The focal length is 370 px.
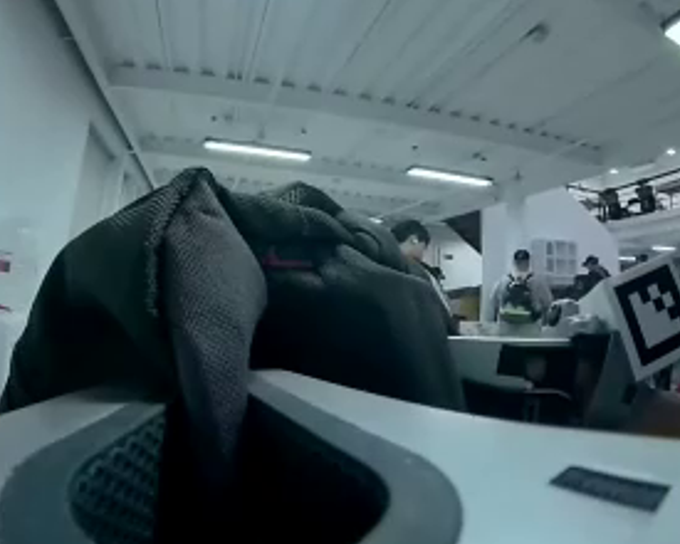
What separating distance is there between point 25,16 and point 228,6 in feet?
3.656

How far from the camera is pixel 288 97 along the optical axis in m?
2.442

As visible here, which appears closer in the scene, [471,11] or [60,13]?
[60,13]

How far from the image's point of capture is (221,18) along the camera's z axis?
5.728 ft

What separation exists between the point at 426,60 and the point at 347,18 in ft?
2.117

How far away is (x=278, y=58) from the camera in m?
2.190

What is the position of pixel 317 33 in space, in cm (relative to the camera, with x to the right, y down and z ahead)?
(-5.8, -138.6, 193.8)

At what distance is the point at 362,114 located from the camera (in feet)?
8.552

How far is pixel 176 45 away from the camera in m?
1.970

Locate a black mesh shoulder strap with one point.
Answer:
(211, 372)

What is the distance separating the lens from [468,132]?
2925mm

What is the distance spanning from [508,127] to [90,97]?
10.726 feet

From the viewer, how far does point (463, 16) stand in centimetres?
177.8

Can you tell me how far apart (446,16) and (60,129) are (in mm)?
2186

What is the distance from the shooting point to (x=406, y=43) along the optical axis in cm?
204.2

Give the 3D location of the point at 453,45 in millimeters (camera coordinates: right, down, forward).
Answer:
(761, -1300, 2056)

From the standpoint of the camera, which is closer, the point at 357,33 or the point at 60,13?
the point at 60,13
